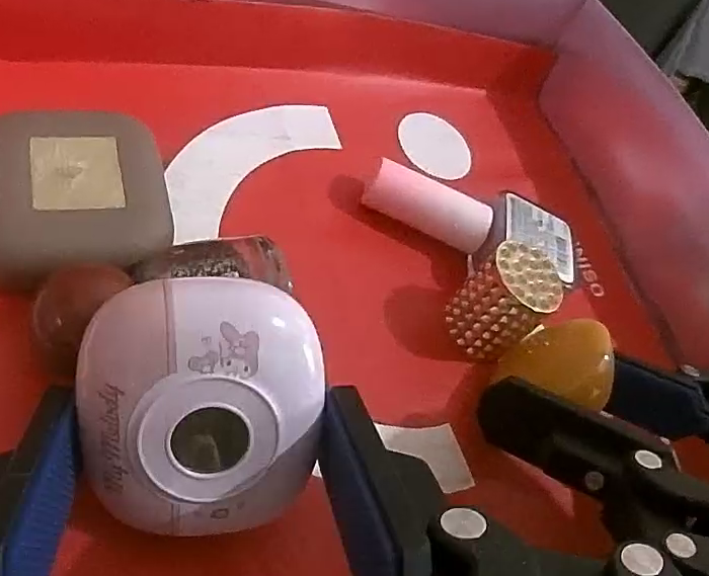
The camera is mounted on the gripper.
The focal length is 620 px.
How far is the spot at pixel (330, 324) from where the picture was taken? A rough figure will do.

It's about 0.17 metres away.

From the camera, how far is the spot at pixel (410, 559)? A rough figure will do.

Roughly 0.08 metres.

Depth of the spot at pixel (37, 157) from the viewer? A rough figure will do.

I'd say 0.13 metres.

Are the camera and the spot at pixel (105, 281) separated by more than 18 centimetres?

No.

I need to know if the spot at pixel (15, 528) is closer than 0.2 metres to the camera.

Yes.

